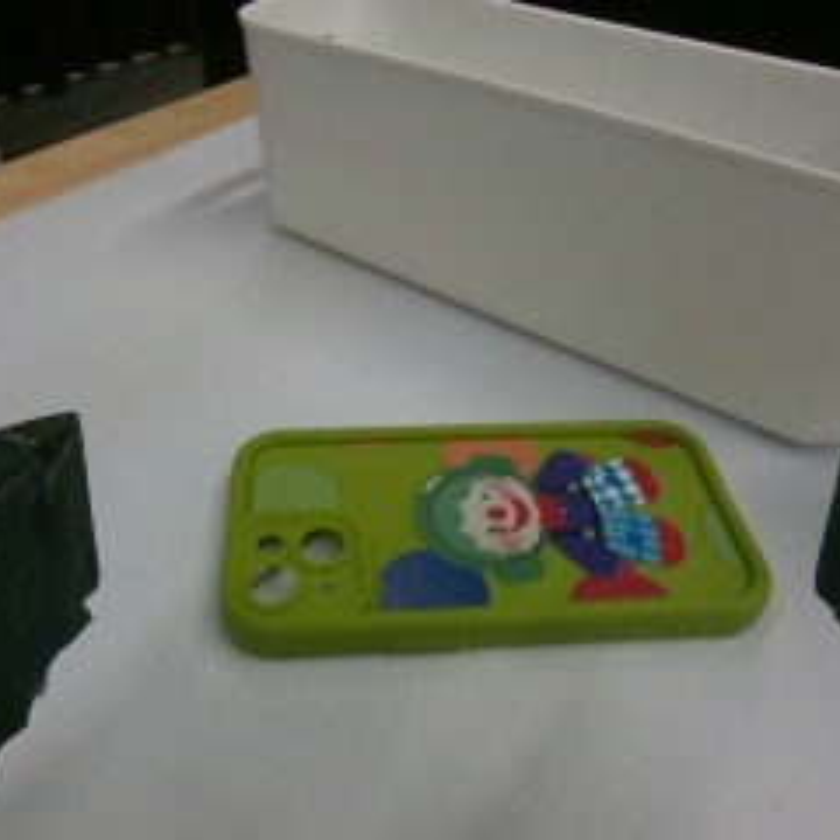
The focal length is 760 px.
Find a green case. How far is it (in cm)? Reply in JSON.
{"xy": [432, 537], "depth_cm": 21.6}
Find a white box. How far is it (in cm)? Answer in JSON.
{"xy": [680, 201], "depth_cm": 23.2}
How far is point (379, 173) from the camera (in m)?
0.298
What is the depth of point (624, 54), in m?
0.308
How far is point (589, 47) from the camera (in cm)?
31.3
